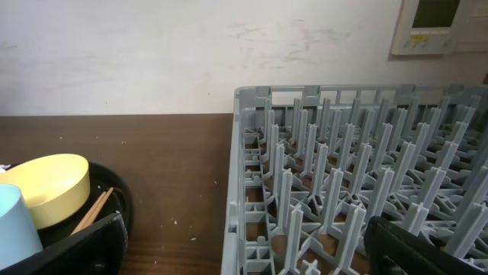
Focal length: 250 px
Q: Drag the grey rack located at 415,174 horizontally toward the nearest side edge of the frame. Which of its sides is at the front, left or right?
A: Right.
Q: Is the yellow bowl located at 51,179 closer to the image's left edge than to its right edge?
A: Yes.
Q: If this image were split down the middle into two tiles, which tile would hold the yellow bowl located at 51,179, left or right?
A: Left.
